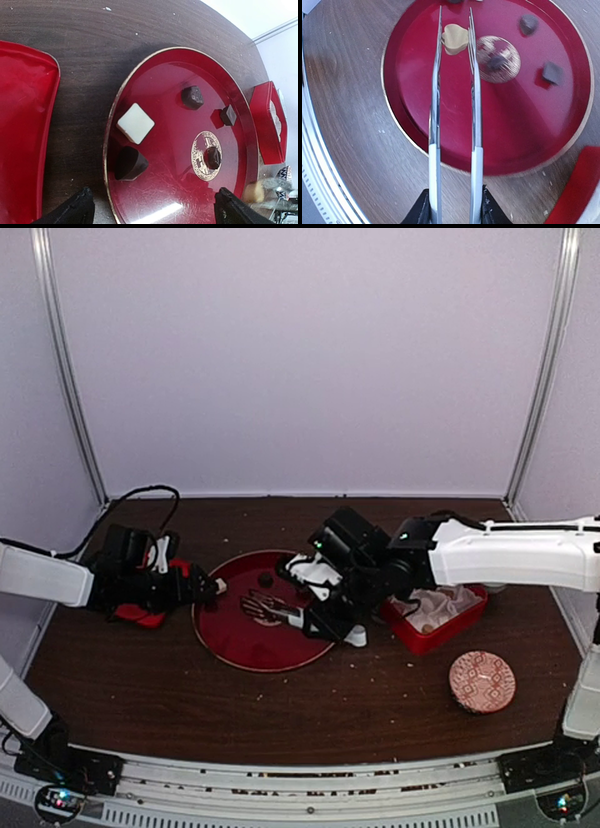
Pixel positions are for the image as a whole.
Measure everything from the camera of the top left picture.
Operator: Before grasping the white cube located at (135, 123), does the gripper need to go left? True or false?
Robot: True.
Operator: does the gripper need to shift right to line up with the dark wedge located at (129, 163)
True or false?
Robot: False.
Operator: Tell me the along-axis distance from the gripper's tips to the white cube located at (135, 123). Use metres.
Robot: 0.06
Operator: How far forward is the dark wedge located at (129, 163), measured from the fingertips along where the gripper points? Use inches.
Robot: 1
